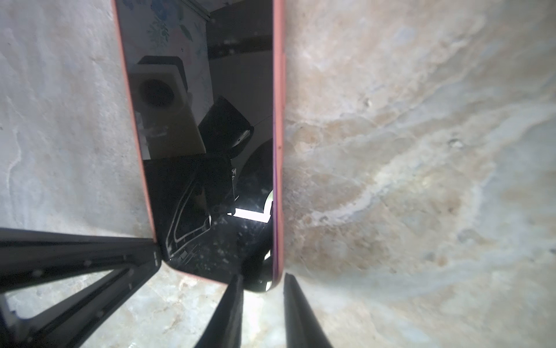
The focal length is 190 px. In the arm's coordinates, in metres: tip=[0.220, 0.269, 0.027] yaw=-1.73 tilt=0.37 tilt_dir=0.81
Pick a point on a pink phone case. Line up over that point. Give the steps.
Pink phone case: pixel (279, 120)
Going straight down, the gripper lands at: (265, 274)
Error right in the image ≈ 0.005 m
Error up in the image ≈ 0.073 m
Image right, in the arm's axes = (cos(yaw), sin(yaw)) = (cos(-1.73), sin(-1.73)) = (-0.159, -0.987)
Image up, in the arm's axes = (-sin(yaw), cos(yaw)) = (0.987, -0.159)
Move = error right · image right + error up · image up = 0.005 · (-0.159, -0.987) + 0.073 · (0.987, -0.159) = (0.071, -0.017) m
Goal = tip + move = (0.220, 0.269) + (0.071, -0.017) = (0.291, 0.252) m
Distance to move = √(0.071² + (-0.017)²) = 0.073 m
Lined up already (within 0.02 m)? 0.073 ≥ 0.02, so no
